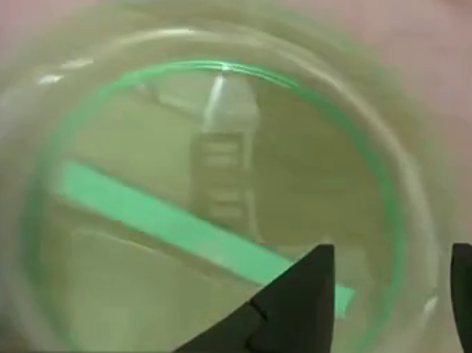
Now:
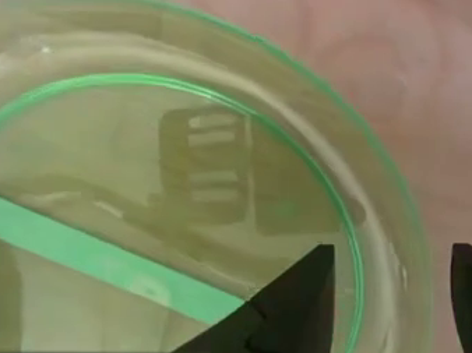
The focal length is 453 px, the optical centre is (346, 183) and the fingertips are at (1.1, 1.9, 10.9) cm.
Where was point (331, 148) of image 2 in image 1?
[384, 127]
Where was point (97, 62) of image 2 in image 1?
[181, 50]
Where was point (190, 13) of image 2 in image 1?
[265, 10]
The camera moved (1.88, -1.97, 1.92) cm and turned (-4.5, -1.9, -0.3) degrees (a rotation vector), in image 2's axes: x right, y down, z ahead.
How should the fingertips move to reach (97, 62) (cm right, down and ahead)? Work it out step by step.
Same point in image 1: (181, 50)
Lens distortion: small
Corrected for the turn = (181, 50) rotated by (4.5, 1.9, 0.3) degrees = (194, 11)
Shift in x = 194 - 97 = 97 px
Pixels from centre = 194 - 346 = -152 px
Depth = (focal length · move right - pixels from centre · move ahead) / shift = (453 · 1.88 - (-152) · 1.92) / 97 = (851.64 - (-291.84)) / 97 = 1143.48 / 97 = 11.8 cm
Right of the camera = (x - centre x) · depth / focal length = (97 - 346) · 11.8 / 453 = -6.5 cm
Down from the camera = (y - centre y) · depth / focal length = (62 - 183) · 11.8 / 453 = -3.2 cm
From the fingertips = (right, down, depth) - fingertips = (-6.5, -3.2, 11.8) - (1.1, 1.9, 10.9) = (-7.6, -5.1, 0.9) cm
Between the fingers? no
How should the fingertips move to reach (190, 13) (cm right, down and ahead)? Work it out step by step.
Same point in image 1: (265, 10)
Lens distortion: small
Corrected for the turn = (265, 10) rotated by (4.5, 1.9, 0.3) degrees = (279, -31)
Shift in x = 279 - 190 = 89 px
Pixels from centre = 279 - 346 = -67 px
Depth = (focal length · move right - pixels from centre · move ahead) / shift = (453 · 1.88 - (-67) · 1.92) / 89 = (851.64 - (-128.64)) / 89 = 980.28 / 89 = 11.0 cm
Right of the camera = (x - centre x) · depth / focal length = (190 - 346) · 11.0 / 453 = -3.8 cm
Down from the camera = (y - centre y) · depth / focal length = (13 - 183) · 11.0 / 453 = -4.1 cm
From the fingertips = (right, down, depth) - fingertips = (-3.8, -4.1, 11.0) - (1.1, 1.9, 10.9) = (-4.9, -6.0, 0.1) cm
Between the fingers? no
